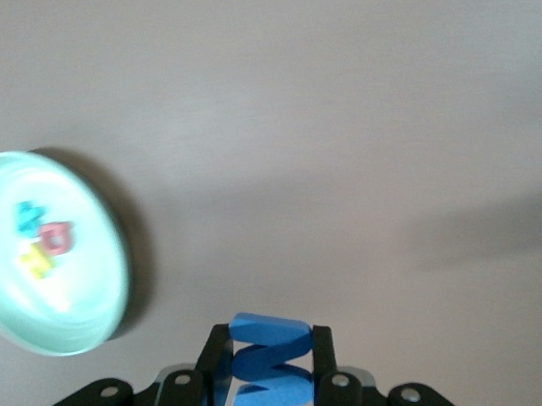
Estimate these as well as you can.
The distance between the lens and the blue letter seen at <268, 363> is 14.6 cm.
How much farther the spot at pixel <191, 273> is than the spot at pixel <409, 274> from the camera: 6.1 cm.
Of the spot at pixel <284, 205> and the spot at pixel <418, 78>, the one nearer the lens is the spot at pixel <418, 78>.
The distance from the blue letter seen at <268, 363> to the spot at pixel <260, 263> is 19.1 cm.
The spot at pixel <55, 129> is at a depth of 37.1 cm.
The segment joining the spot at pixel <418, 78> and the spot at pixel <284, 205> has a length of 13.4 cm.
